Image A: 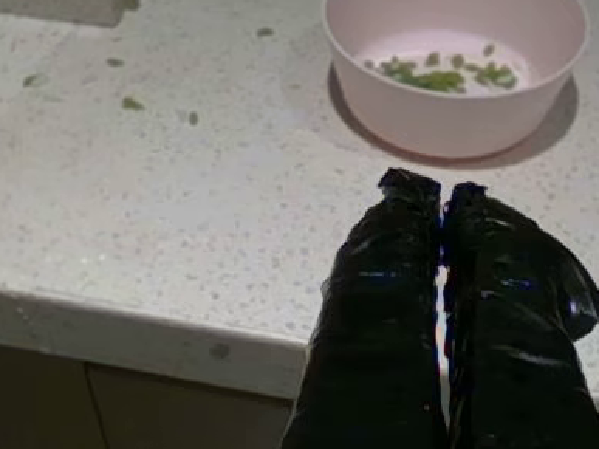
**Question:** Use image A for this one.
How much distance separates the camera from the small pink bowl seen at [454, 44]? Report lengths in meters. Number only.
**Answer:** 0.511

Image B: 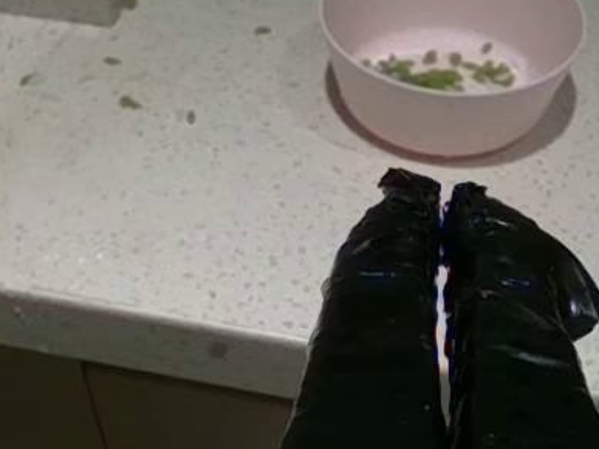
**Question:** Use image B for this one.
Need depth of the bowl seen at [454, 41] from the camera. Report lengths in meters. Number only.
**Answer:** 0.511

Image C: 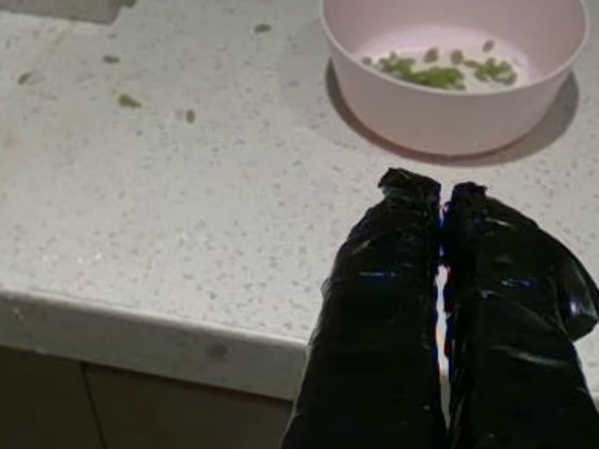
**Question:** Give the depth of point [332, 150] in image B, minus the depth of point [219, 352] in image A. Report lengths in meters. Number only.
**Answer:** 0.061

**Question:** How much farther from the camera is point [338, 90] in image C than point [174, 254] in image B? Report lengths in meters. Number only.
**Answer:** 0.069

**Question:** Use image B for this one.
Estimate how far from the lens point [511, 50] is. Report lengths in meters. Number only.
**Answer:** 0.504

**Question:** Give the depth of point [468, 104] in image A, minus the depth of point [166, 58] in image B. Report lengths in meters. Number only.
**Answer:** -0.085

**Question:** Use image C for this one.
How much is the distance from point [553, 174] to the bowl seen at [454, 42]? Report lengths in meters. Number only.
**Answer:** 0.096

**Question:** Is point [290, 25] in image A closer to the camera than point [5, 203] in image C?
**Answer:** no

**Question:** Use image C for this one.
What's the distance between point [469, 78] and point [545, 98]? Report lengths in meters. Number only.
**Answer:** 0.058

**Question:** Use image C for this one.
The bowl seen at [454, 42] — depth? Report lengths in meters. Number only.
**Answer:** 0.506

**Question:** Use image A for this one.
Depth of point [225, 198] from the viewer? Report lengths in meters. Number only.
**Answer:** 0.440

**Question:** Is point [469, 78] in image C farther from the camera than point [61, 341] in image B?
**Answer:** yes

